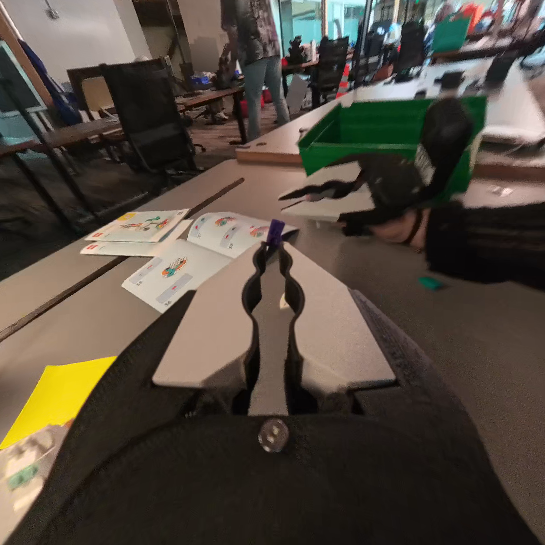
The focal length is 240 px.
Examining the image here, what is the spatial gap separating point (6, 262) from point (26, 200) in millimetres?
1638

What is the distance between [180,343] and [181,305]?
18 millimetres

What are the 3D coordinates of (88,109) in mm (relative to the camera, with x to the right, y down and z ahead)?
(-1513, -1345, 2008)

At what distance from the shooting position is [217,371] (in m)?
0.067

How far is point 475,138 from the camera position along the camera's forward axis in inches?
15.70

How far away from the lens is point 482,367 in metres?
0.211

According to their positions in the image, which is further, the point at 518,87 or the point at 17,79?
the point at 17,79

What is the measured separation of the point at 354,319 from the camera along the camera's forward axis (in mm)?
83

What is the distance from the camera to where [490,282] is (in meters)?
0.280

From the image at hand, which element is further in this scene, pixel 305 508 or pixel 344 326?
pixel 344 326

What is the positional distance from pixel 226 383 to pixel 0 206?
4170mm

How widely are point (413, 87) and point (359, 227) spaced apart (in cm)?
143.6

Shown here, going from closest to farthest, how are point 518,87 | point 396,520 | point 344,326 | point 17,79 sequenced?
point 396,520, point 344,326, point 518,87, point 17,79

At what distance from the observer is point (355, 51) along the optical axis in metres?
1.479

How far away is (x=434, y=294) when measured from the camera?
0.909 ft

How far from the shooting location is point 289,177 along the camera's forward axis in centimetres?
60.4

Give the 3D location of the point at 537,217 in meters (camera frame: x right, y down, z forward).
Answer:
(0.282, -0.059, 0.255)

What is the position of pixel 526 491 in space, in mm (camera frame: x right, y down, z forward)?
(161, 138, 154)

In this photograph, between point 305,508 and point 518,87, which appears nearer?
point 305,508

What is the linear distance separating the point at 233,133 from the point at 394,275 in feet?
15.371

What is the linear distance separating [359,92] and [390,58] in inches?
169.25

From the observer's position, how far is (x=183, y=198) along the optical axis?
60.3 cm

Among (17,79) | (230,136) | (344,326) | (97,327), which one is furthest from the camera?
(230,136)
